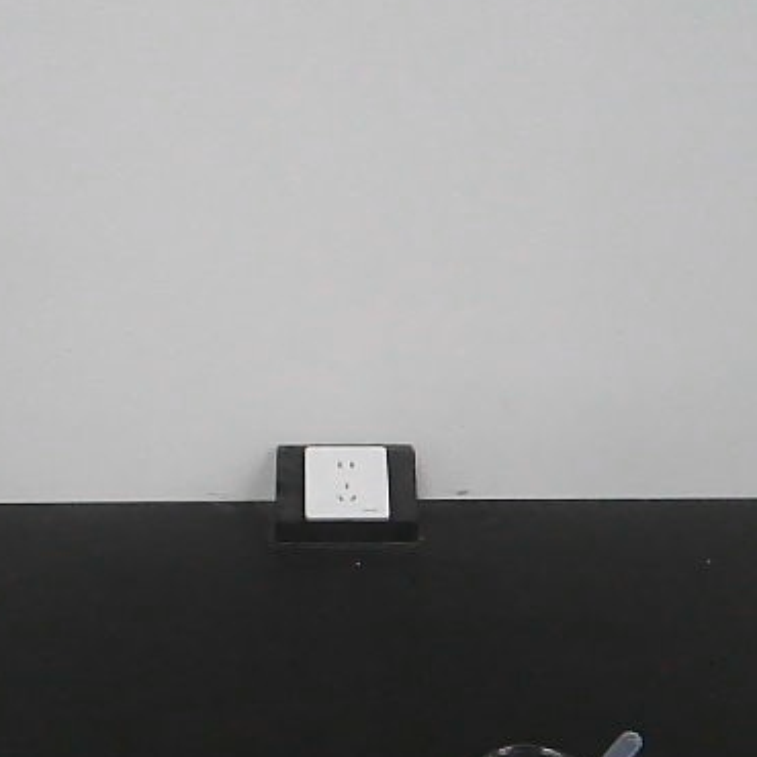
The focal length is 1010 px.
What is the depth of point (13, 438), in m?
1.070
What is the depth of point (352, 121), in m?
0.940
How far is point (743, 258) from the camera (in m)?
1.010
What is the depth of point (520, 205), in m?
0.976
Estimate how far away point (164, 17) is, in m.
0.902
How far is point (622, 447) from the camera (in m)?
1.086
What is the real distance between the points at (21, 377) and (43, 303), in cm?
8.6
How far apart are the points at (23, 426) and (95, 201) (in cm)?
25.4
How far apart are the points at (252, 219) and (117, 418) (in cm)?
25.3
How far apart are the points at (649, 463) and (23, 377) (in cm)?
67.3
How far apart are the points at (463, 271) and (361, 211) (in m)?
0.118
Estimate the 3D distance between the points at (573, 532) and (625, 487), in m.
0.099
